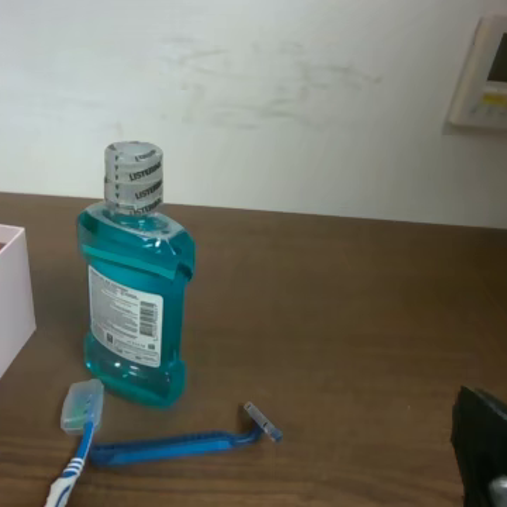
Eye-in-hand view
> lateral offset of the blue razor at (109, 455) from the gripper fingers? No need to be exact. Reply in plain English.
Compared with the fingertips, the blue razor at (109, 455) sits off to the side by 5 centimetres left.
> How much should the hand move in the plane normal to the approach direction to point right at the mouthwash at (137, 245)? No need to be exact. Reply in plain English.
Aligning the claw with the mouthwash at (137, 245) in gripper coordinates takes 4 centimetres left and 3 centimetres down.
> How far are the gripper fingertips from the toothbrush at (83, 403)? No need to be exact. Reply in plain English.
The distance from the fingertips to the toothbrush at (83, 403) is 23 centimetres.
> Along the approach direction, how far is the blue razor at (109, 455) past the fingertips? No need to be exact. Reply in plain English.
The approach-axis offset between the TCP and the blue razor at (109, 455) is 12 centimetres.
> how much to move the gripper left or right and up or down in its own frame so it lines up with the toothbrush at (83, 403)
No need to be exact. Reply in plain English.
The alignment correction needed for the toothbrush at (83, 403) in the gripper's frame is 8 centimetres left and 15 centimetres down.
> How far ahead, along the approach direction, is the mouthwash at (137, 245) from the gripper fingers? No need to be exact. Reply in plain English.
Projected onto the approach axis, the distance from the fingertips to the mouthwash at (137, 245) comes to 16 centimetres.
